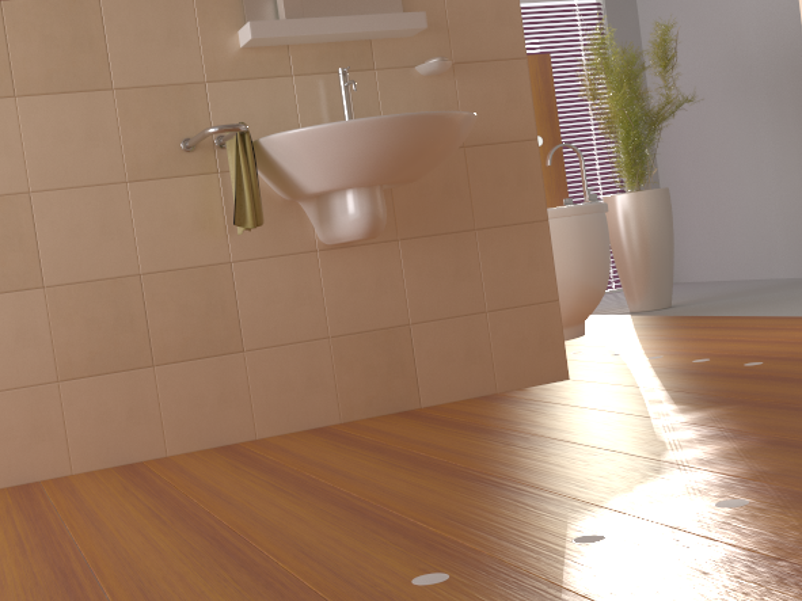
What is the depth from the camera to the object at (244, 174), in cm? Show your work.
Edge pixels: (238, 132), (250, 229)
Real span across the view ~ 27.7 cm
Apparent span = sqrt((250 - 238)**2 + (229 - 132)**2) = 98 px
Focal length ~ 1200 px
Distance from the camera = focal length * real span / apparent span = 1200 * 27.7 / 98 = 339.2 cm
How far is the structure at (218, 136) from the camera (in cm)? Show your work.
Edge pixels: (181, 141), (248, 131)
Real span across the view ~ 19.0 cm
Apparent span = sqrt((248 - 181)**2 + (141 - 131)**2) = 68 px
Distance from the camera = focal length * real span / apparent span = 1200 * 19.0 / 68 = 335.3 cm
